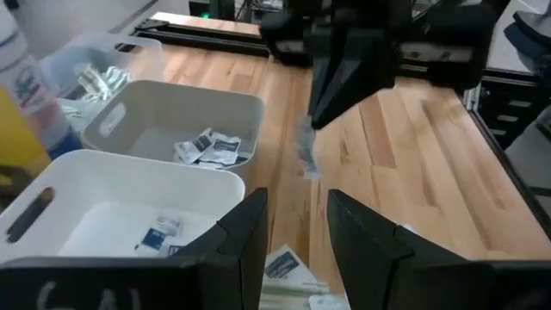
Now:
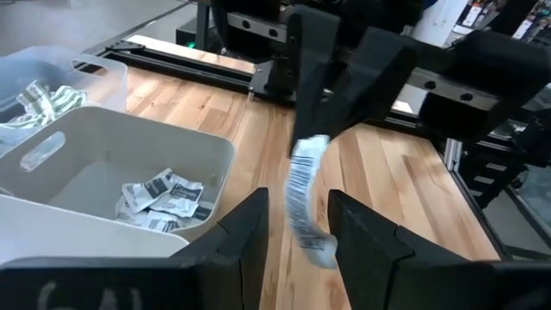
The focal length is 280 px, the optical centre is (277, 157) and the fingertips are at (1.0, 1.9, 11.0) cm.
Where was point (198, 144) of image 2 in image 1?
[232, 103]
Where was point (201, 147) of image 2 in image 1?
[235, 106]
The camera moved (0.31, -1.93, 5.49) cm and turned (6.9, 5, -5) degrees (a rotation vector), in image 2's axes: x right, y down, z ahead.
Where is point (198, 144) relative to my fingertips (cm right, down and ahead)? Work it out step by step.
Same point in image 1: (232, 103)
Lens distortion: small
Without the rotation = (232, 103) rotated by (-6.9, -5, 5) degrees = (211, 132)
Shift in x = 211 − 198 = 13 px
Pixels from centre = 211 − 277 = -66 px
Depth = (focal length × move right − pixels from centre × move ahead) / shift = (280 × 0.31 − (-66) × 5.49) / 13 = (86.8 − (-362.34)) / 13 = 449.14 / 13 = 34.5 cm
Right of the camera = (x − centre x) × depth / focal length = (198 − 277) × 34.5 / 280 = -9.7 cm
Down from the camera = (y − centre y) × depth / focal length = (144 − 157) × 34.5 / 280 = -1.6 cm
From the fingertips = (right, down, depth) − fingertips = (-9.7, -1.6, 34.5) − (1.0, 1.9, 11.0) = (-10.7, -3.5, 23.5) cm
Between the fingers? no
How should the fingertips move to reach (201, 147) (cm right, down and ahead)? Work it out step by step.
Same point in image 1: (235, 106)
Lens distortion: small
Without the rotation = (235, 106) rotated by (-6.9, -5, 5) degrees = (214, 135)
Shift in x = 214 − 201 = 13 px
Pixels from centre = 214 − 277 = -63 px
Depth = (focal length × move right − pixels from centre × move ahead) / shift = (280 × 0.31 − (-63) × 5.49) / 13 = (86.8 − (-345.87)) / 13 = 432.67 / 13 = 33.3 cm
Right of the camera = (x − centre x) × depth / focal length = (201 − 277) × 33.3 / 280 = -9.0 cm
Down from the camera = (y − centre y) × depth / focal length = (147 − 157) × 33.3 / 280 = -1.2 cm
From the fingertips = (right, down, depth) − fingertips = (-9.0, -1.2, 33.3) − (1.0, 1.9, 11.0) = (-10.0, -3.1, 22.3) cm
Between the fingers? no
